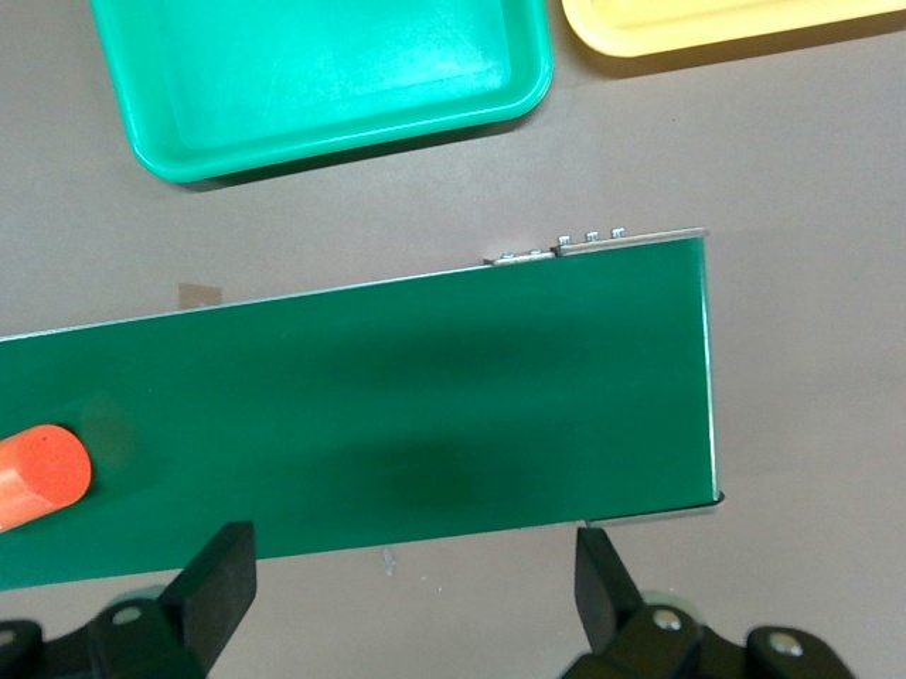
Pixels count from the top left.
To slide the green tray seen at (231, 85) toward the centre of the photo, which side of it should I push, right or left?
left
Which side of the image is free of the green tray seen at (231, 85), left or right?
right
